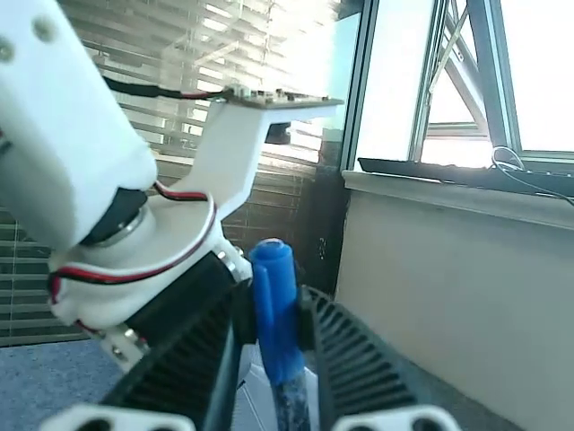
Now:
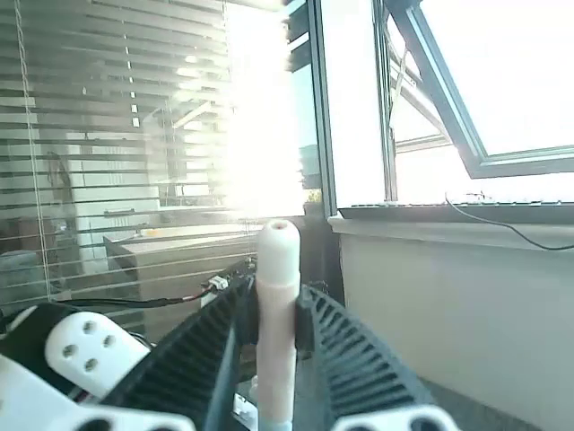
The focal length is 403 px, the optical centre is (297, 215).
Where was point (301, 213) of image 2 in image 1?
[315, 161]
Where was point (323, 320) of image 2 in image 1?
on the gripper
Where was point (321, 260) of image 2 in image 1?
[324, 216]
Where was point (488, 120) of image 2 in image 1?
[533, 111]
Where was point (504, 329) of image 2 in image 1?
[518, 320]
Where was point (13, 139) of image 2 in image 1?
out of view
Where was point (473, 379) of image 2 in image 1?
[467, 368]
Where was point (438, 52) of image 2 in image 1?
[499, 24]
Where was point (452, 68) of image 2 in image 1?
[510, 46]
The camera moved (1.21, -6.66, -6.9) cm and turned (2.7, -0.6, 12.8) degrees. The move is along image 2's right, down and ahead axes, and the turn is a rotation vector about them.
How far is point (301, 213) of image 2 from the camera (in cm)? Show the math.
Match in image 1: (315, 161)
Lens distortion: small
Corrected for the turn = (315, 161) rotated by (-2.7, 0.6, -12.8) degrees = (309, 177)
Shift in y = 177 − 213 = -36 px
Pixels from centre = 177 − 215 = -38 px
Depth = (focal length × move down − pixels from centre × move ahead) ÷ shift = (403 × (-6.66) − (-38) × (-6.9)) ÷ (-36) = (-2683.98 − 262.2) ÷ (-36) = -2946.18 ÷ (-36) = 81.8 cm
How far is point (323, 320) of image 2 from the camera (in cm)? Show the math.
Match in image 1: it moves with the camera, so can't triangulate
Depth ≈ 10.8 cm
